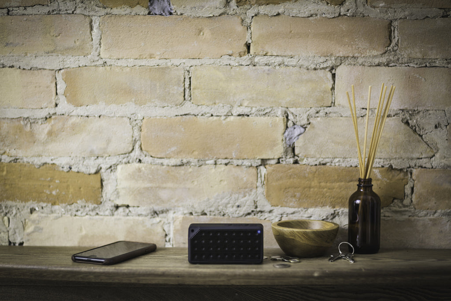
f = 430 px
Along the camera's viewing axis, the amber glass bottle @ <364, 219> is 65.1 centimeters out.
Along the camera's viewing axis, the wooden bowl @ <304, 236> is 61.8 centimeters out.
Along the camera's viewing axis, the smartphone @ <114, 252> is 63.7 centimeters out.
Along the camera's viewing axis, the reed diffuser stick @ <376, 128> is 66.9 centimeters out.
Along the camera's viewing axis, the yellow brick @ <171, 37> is 72.3 centimeters out.
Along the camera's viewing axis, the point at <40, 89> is 73.1 centimeters out.
